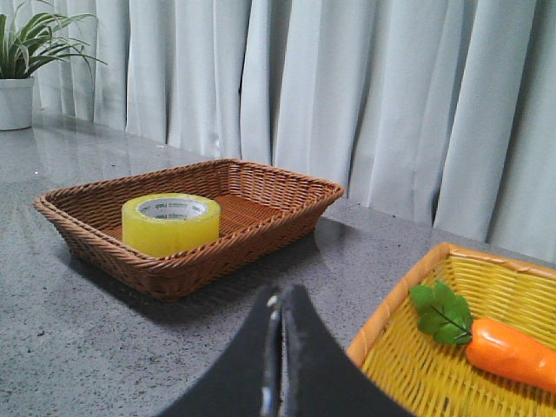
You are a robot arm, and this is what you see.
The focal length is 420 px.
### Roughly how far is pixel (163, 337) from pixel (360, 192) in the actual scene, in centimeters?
47.8 centimeters

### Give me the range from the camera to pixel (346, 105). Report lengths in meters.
0.733 meters

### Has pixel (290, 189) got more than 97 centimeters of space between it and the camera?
No

